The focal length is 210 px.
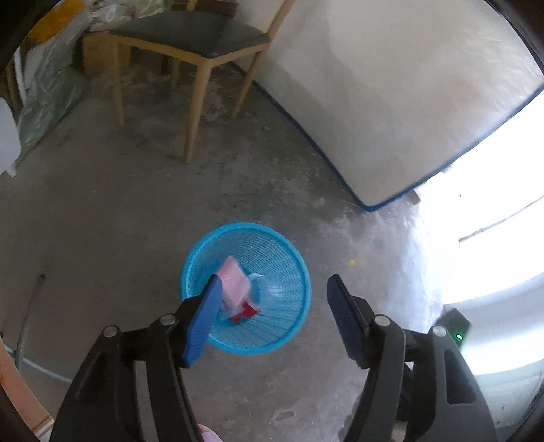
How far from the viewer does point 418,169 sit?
0.647m

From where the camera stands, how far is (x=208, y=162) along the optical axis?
67.7cm

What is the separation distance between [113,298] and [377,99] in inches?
42.64

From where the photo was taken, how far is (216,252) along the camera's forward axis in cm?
43.5

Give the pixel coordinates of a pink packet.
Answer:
(235, 282)

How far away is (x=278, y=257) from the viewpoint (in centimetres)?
46.8

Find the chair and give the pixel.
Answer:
(190, 41)

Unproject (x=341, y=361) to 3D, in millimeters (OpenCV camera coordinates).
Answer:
(248, 477, 610)

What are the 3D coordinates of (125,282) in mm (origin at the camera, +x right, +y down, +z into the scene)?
(-392, 143, 444)

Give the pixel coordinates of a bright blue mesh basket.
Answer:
(292, 306)

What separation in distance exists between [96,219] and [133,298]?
10.13 inches

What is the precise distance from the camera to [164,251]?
52.2 cm

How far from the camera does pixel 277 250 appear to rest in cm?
45.7

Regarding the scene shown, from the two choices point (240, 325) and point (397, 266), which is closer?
point (240, 325)

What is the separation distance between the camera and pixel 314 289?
672 millimetres

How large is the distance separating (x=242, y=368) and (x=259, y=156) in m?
0.735

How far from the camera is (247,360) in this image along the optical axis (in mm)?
500

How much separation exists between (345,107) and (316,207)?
446 mm

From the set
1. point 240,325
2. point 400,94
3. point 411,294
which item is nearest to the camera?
point 240,325

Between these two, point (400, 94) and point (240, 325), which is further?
point (400, 94)
